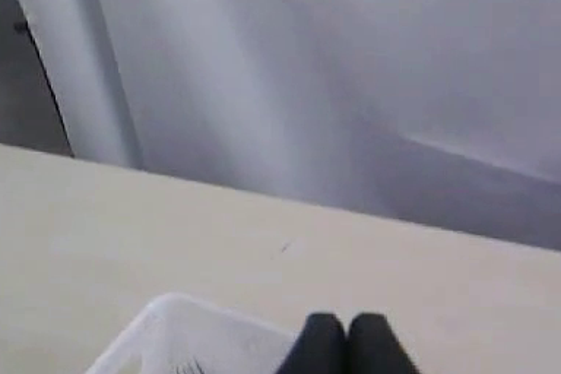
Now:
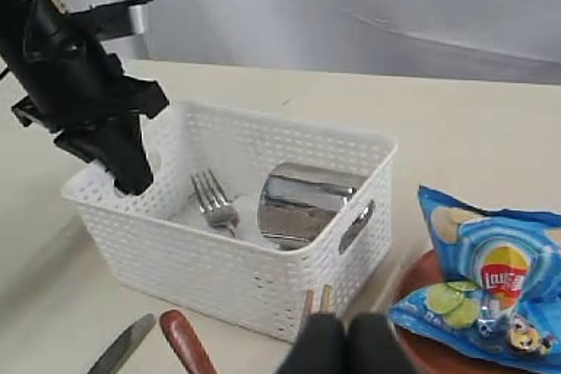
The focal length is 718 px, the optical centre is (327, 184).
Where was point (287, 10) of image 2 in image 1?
[284, 104]
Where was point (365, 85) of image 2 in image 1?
[367, 233]
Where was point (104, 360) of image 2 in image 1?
out of view
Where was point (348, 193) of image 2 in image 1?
out of view
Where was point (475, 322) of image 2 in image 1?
out of view
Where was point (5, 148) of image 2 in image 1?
out of view
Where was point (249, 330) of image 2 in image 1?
out of view
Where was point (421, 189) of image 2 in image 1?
out of view
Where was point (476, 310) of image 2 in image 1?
out of view
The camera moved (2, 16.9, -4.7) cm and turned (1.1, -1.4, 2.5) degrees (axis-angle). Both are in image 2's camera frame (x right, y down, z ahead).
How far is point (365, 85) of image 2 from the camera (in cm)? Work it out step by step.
In image 1: (367, 233)
Lens distortion: small
Corrected for the turn = (367, 233) rotated by (-1.1, 1.4, -2.5) degrees = (387, 245)
Disparity in y = 245 − 85 = 160 px
Pixels from centre = 245 − 184 = 61 px
Depth = (focal length × move down − pixels from centre × move ahead) ÷ disparity = (718 × 16.9 − 61 × (-4.7)) ÷ 160 = (12134.2 − (-286.7)) ÷ 160 = 12420.9 ÷ 160 = 77.6 cm
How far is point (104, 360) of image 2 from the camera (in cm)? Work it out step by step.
In image 1: out of view, so can't triangulate
Depth ≈ 50.8 cm
